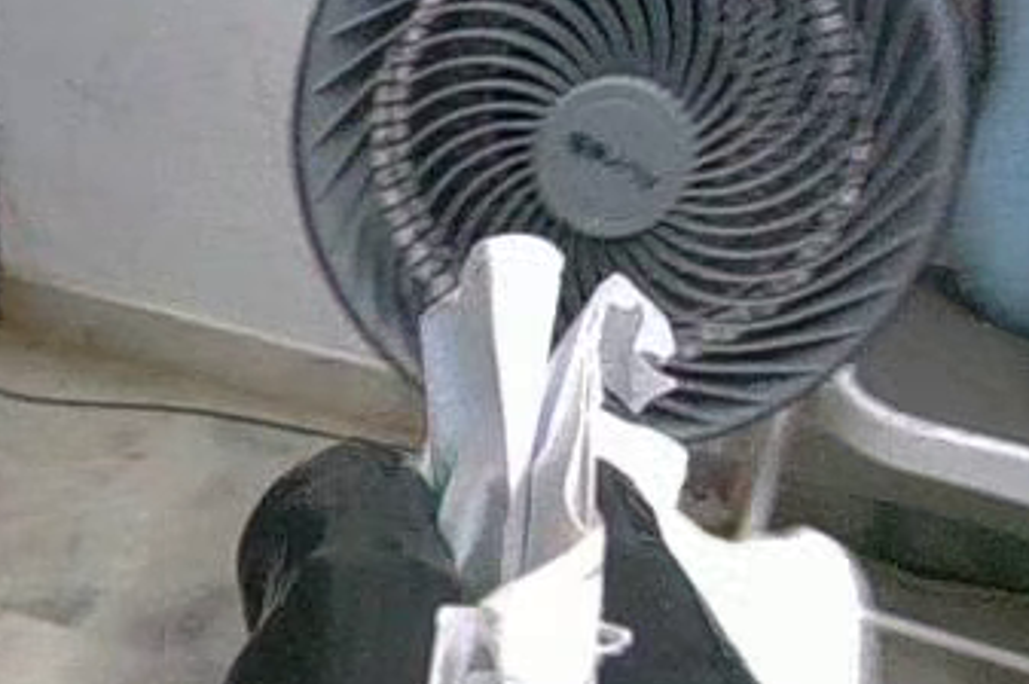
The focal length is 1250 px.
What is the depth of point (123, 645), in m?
1.13
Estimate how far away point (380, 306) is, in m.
0.53
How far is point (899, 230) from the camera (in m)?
0.47
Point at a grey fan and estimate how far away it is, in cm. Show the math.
Location: (642, 32)
Edges: (312, 18), (953, 173)
Apparent size = √((953 - 312)² + (173 - 18)²) = 659 px
Real size ≈ 24.6 cm
Depth = focal length × real size / apparent size = 1250 × 24.6 / 659 = 46.7 cm
